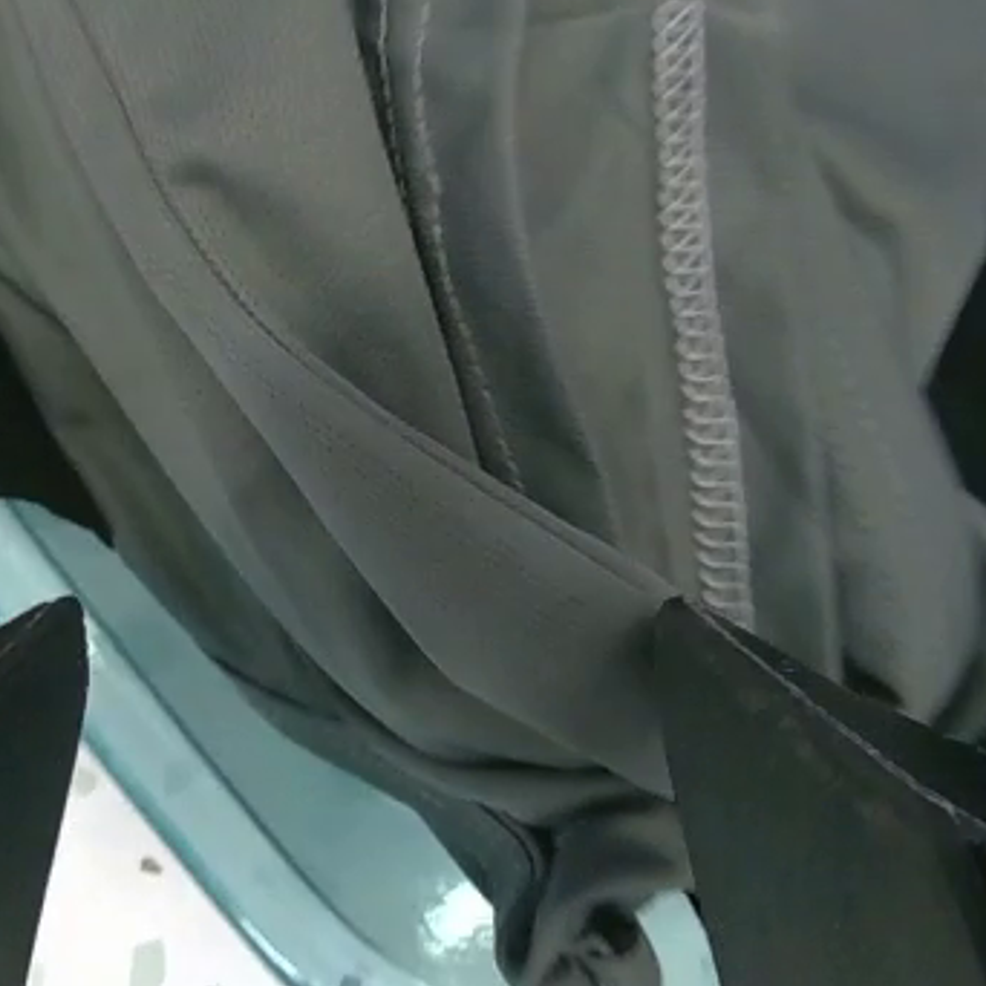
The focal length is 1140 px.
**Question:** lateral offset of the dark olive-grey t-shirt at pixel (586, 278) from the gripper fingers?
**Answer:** right by 1.2 in

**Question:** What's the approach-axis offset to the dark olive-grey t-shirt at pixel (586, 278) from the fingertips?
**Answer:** approx. 1.8 in

